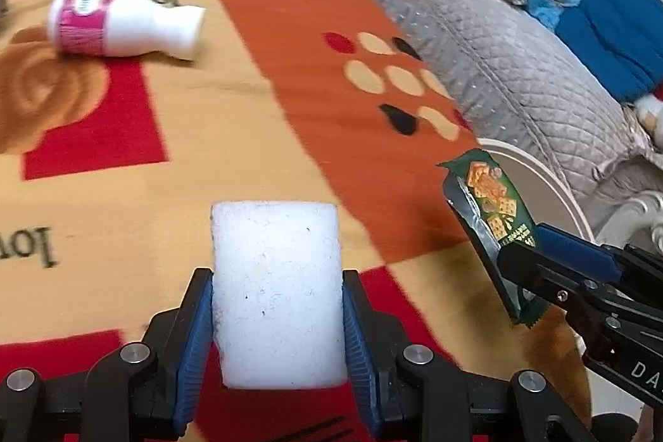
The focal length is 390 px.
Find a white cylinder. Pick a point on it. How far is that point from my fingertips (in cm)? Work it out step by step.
Where the fingertips would meet: pixel (274, 290), depth ≈ 13.1 cm
White cylinder: pixel (278, 287), depth ≈ 10.8 cm
Forward = object depth − fingertip depth = 10.8 − 13.1 = -2.3 cm
Right of the fingertips ≈ 0.1 cm
Down from the fingertips ≈ -0.7 cm
Distance = √(forward² + right² + down²) = √((-2.3)² + 0.1² + (-0.7)²) = 2.4 cm
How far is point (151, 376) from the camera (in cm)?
7.1
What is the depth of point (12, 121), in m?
0.208
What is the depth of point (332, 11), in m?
0.361
